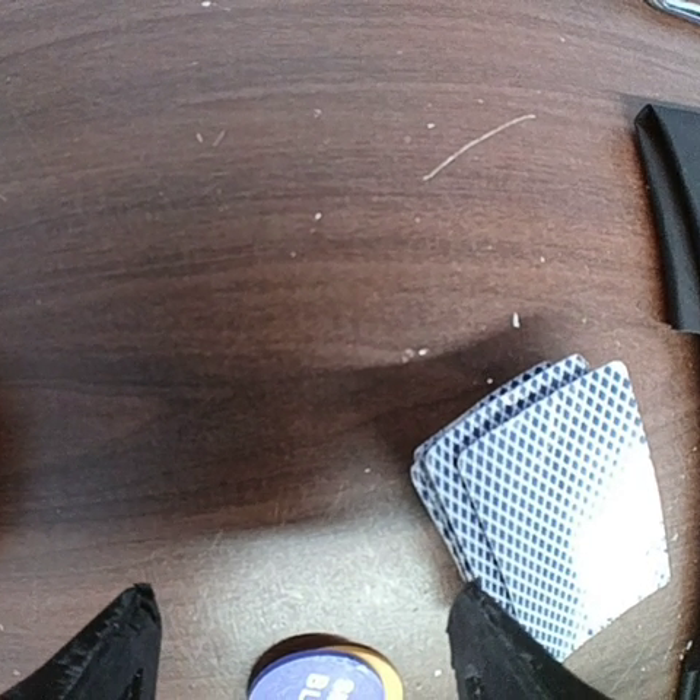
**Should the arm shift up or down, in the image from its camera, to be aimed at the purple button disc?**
Down.

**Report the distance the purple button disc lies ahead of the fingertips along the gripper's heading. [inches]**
0.7 inches.

